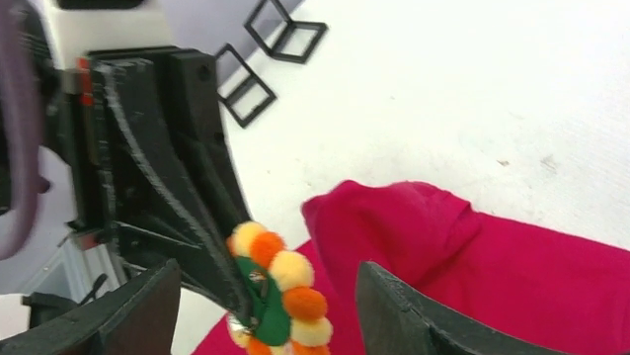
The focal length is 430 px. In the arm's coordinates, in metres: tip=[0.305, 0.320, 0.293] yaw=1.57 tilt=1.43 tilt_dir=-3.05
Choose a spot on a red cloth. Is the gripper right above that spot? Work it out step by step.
Red cloth: pixel (579, 296)
Spot straight below the gripper: (296, 287)
Gap right in the image ≈ 0.114 m
Gap up in the image ≈ 0.055 m, after correcting for the viewing angle (in raw pixels, the point is below the landing spot)
Image right, in the arm's axes = (cos(yaw), sin(yaw)) = (cos(1.57), sin(1.57)) = (0.001, 1.000)
Image up, in the arm's axes = (-sin(yaw), cos(yaw)) = (-1.000, 0.001)
Move = gap right * image right + gap up * image up = 0.114 * (0.001, 1.000) + 0.055 * (-1.000, 0.001) = (-0.055, 0.114) m
Target = tip + move = (0.305, 0.320) + (-0.055, 0.114) = (0.250, 0.434) m
Length of the move = sqrt((-0.055)^2 + 0.114^2) = 0.127 m
Lined up (within 0.02 m)? 0.127 >= 0.02, so no
